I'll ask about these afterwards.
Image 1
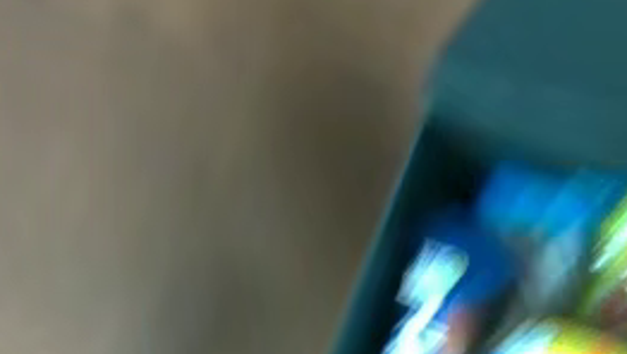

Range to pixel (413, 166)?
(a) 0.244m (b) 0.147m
a
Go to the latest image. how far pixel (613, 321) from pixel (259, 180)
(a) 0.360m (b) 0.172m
b
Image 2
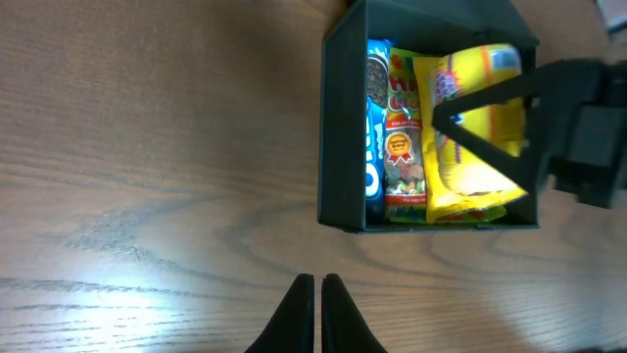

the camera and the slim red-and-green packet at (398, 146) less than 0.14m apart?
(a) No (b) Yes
a
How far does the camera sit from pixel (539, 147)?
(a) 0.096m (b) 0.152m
b
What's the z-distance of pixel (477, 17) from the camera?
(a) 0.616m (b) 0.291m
b
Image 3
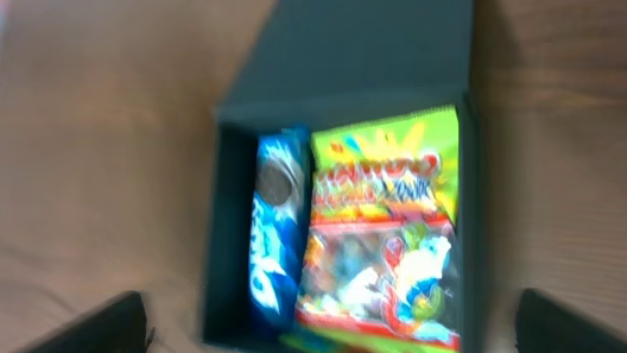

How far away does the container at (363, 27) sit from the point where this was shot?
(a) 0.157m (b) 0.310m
b
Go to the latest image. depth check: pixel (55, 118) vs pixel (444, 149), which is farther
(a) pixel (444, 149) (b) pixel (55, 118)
b
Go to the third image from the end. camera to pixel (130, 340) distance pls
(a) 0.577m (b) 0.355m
b
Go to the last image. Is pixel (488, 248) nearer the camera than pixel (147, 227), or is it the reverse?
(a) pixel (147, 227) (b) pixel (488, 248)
b
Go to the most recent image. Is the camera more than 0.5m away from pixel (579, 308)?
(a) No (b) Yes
a
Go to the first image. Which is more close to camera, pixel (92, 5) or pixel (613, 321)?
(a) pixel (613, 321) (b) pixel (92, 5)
a
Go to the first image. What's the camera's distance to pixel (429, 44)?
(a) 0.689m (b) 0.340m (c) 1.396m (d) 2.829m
b
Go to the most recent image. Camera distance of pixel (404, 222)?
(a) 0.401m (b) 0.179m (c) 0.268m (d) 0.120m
c
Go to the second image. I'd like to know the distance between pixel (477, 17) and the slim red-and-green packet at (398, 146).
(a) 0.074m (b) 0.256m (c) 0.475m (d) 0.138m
d
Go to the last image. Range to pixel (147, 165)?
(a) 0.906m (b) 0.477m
b
